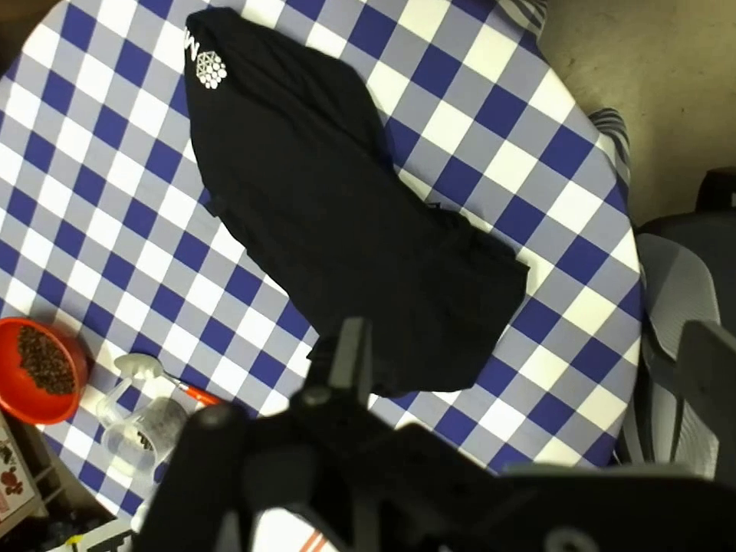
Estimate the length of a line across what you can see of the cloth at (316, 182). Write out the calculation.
Physical size ≈ 51.0 cm
Edges: (188, 37), (480, 369)
Size in pixels = √((480 − 188)² + (369 − 37)²) = 442 px
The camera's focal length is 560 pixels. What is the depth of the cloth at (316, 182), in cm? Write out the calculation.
Distance = focal length × physical size / size in pixels = 560 × 51.0 / 442 = 64.6 cm
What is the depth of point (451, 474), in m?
0.087
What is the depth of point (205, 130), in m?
0.661
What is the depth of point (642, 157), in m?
1.364
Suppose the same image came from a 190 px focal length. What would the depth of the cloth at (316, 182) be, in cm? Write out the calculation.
Distance = focal length × physical size / size in pixels = 190 × 51.0 / 442 = 21.9 cm
